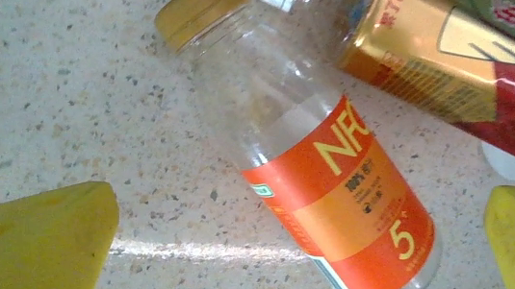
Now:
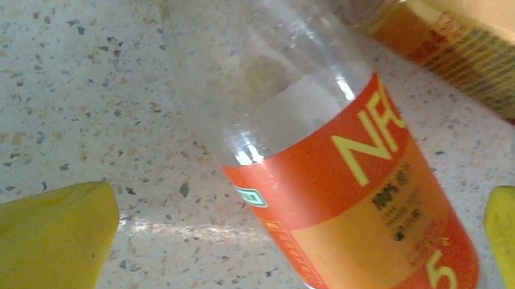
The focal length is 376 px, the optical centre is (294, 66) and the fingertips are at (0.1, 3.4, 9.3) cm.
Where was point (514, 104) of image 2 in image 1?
[451, 111]
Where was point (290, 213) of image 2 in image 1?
[290, 199]
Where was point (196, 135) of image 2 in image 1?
[220, 153]
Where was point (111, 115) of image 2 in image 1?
[158, 142]
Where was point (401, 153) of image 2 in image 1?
[365, 151]
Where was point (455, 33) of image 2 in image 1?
[397, 64]
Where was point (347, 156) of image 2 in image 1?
[325, 156]
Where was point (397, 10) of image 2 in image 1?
[355, 52]
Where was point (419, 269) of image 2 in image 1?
[384, 233]
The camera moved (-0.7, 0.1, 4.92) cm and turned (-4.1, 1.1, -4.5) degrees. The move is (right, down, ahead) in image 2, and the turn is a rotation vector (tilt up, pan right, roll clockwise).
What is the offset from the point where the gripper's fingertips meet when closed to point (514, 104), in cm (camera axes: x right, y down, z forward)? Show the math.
Same point in image 1: (451, 111)
Lens distortion: small
Corrected for the turn = (451, 111) rotated by (4.1, -1.1, 4.5) degrees = (439, 95)
Parallax in x = 439 - 514 = -75 px
Pixels from centre = 439 - 294 = 145 px
Depth = (focal length * move right - pixels from centre * move ahead) / parallax = (376 * (-0.7) - 145 * 4.92) / (-75) = (-263.2 - 713.4) / (-75) = -976.6 / (-75) = 13.0 cm
Right of the camera = (x - centre x) * depth / focal length = (514 - 294) * 13.0 / 376 = 7.6 cm
Down from the camera = (y - centre y) * depth / focal length = (104 - 66) * 13.0 / 376 = 1.3 cm
From the fingertips = (right, down, depth) - fingertips = (7.6, 1.3, 13.0) - (0.1, 3.4, 9.3) = (7.5, -2.1, 3.7) cm
Between the fingers? no
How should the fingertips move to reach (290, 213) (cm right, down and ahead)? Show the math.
Same point in image 1: (290, 199)
Lens distortion: small
Corrected for the turn = (290, 199) rotated by (4.1, -1.1, 4.5) degrees = (274, 169)
Parallax in y = 169 - 213 = -44 px
Pixels from centre = 169 - 66 = 103 px
Depth = (focal length * move down - pixels from centre * move ahead) / parallax = (376 * 0.1 - 103 * 4.92) / (-44) = (37.6 - 506.76) / (-44) = -469.16 / (-44) = 10.7 cm
Right of the camera = (x - centre x) * depth / focal length = (290 - 294) * 10.7 / 376 = -0.1 cm
Down from the camera = (y - centre y) * depth / focal length = (213 - 66) * 10.7 / 376 = 4.2 cm
From the fingertips = (right, down, depth) - fingertips = (-0.1, 4.2, 10.7) - (0.1, 3.4, 9.3) = (-0.2, 0.8, 1.4) cm
Between the fingers? maybe
